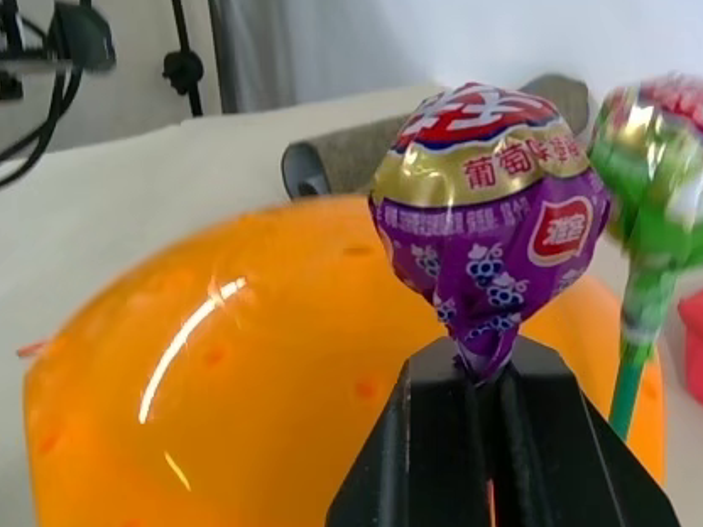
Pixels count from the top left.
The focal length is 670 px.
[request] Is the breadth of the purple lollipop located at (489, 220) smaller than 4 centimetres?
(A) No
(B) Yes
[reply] (B)
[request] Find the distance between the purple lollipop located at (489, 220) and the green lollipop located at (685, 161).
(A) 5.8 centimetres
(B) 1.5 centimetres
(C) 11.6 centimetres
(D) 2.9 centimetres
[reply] (D)
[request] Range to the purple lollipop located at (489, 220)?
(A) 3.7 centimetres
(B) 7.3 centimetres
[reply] (B)
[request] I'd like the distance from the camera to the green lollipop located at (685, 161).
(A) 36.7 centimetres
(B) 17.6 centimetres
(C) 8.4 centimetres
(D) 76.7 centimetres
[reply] (C)
